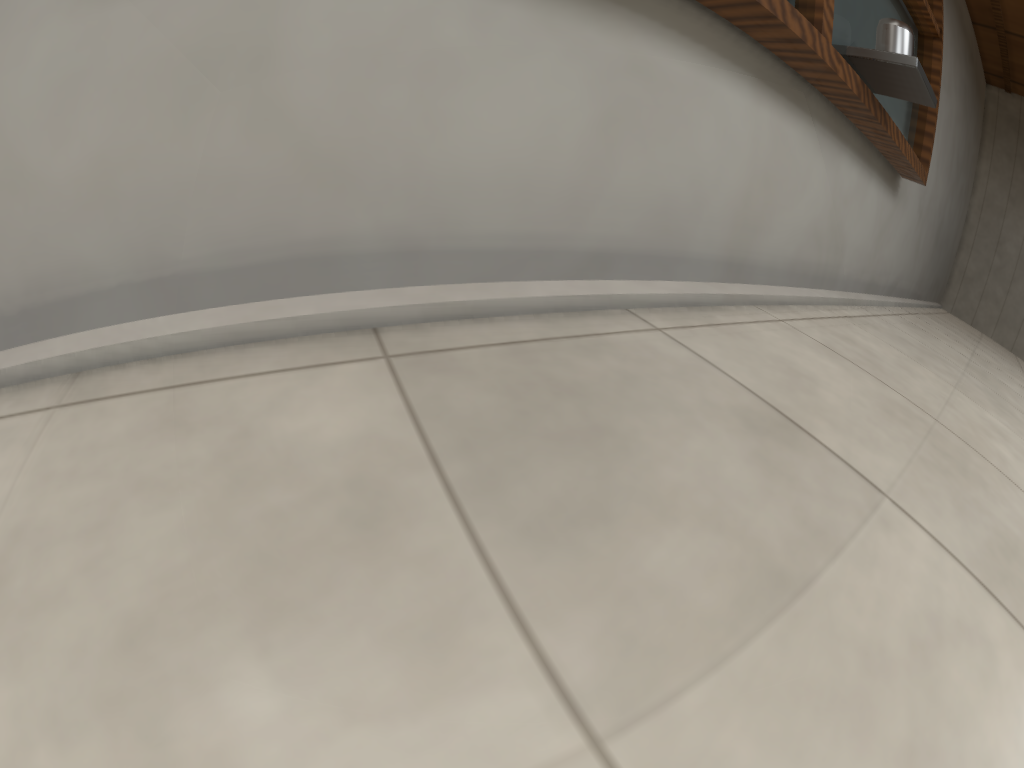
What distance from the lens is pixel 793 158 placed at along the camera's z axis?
0.76 m

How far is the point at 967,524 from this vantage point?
209mm

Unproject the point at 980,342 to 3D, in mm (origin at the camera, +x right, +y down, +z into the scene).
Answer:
(2255, -200, 1181)

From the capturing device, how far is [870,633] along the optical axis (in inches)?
5.70

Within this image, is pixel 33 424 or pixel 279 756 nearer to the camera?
pixel 279 756

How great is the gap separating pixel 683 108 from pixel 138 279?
847 mm

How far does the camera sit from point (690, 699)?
0.13 metres

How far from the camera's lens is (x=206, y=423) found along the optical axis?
9.20 inches

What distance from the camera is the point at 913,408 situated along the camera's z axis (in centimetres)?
39.1

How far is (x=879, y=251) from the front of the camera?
1246mm

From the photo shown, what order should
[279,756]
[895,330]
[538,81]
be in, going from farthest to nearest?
[895,330] > [538,81] > [279,756]

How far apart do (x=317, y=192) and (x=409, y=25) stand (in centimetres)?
23.4

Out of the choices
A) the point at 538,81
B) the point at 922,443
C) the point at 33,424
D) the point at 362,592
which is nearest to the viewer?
the point at 362,592

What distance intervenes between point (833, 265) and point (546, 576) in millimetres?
1437

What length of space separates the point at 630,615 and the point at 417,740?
0.10m

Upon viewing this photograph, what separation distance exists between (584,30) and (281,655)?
712 mm

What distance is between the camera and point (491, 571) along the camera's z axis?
7.11 inches

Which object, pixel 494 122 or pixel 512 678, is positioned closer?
pixel 512 678

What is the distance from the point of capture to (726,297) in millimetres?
594

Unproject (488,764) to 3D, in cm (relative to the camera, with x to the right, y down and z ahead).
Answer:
(-0.8, 12.9, 10.6)

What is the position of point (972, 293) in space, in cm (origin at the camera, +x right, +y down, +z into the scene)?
(422.7, -83.1, 226.0)

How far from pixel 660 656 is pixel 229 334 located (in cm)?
38.4
